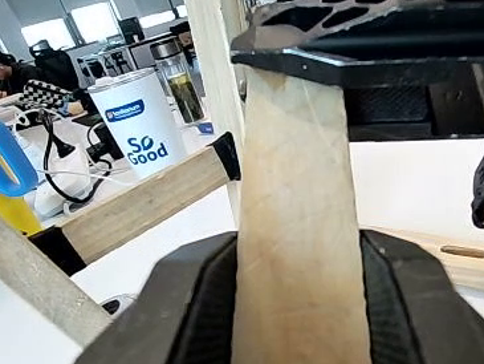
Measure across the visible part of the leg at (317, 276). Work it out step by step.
Actual span: about 2.7 cm
Opposite edges: (237, 273), (363, 278)
Apparent span = sqrt((363 - 237)^2 + (278 - 273)^2) = 126 px
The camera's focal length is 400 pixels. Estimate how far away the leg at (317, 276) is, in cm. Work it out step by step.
Distance from the camera = focal length * actual span / apparent span = 400 * 2.7 / 126 = 8.6 cm
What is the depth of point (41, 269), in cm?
18.1
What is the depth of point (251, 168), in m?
0.096
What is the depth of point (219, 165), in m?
0.243
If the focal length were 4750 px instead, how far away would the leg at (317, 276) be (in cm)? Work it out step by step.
Distance from the camera = focal length * actual span / apparent span = 4750 * 2.7 / 126 = 101.8 cm
